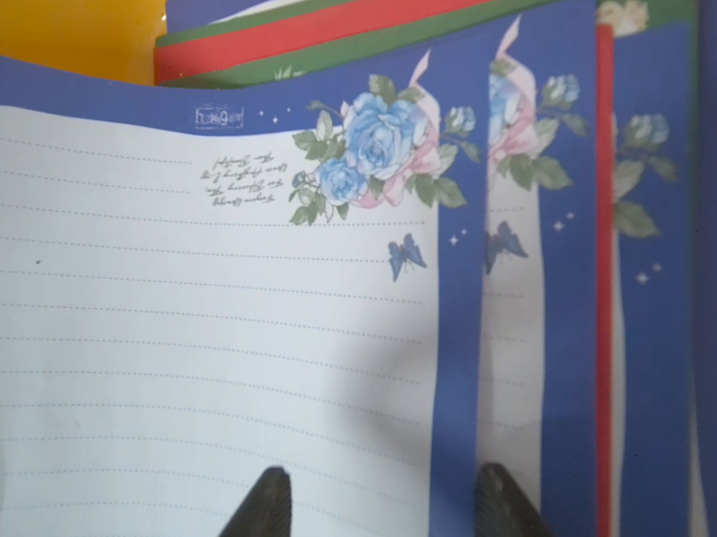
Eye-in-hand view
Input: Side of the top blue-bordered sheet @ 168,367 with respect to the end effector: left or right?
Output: left
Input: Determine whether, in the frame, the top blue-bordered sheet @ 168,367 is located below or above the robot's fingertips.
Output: above
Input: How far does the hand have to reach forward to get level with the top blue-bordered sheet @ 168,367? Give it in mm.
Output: 33
